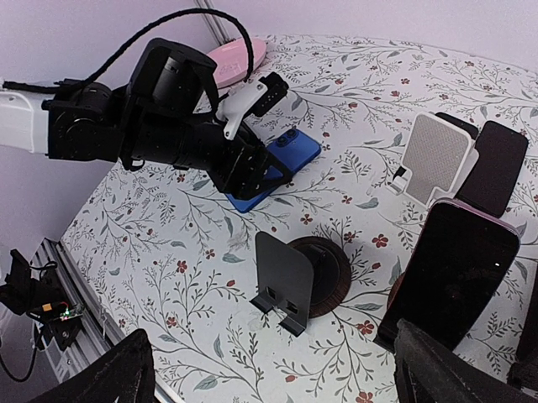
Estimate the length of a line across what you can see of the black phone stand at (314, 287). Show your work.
Physical size ~ 9.4 cm
Opposite edges: (258, 282), (348, 290)
Size in pixels = sqrt((348 - 258)**2 + (290 - 282)**2) = 90 px
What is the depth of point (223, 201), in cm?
40.6
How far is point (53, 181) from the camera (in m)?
0.532
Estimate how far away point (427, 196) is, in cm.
26.8
